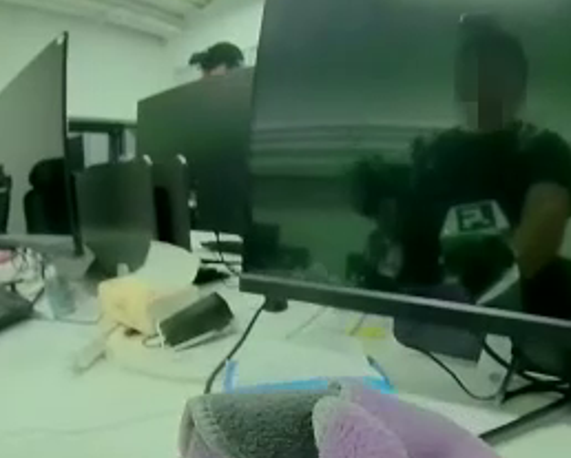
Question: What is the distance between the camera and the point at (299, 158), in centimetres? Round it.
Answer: 27 cm

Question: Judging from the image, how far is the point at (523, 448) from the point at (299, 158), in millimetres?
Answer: 302 mm

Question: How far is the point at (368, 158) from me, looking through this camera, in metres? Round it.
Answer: 0.24 m

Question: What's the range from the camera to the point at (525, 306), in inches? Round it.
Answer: 7 in

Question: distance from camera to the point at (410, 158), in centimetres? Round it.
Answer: 22 cm

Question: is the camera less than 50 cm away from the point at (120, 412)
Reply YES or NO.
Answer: YES

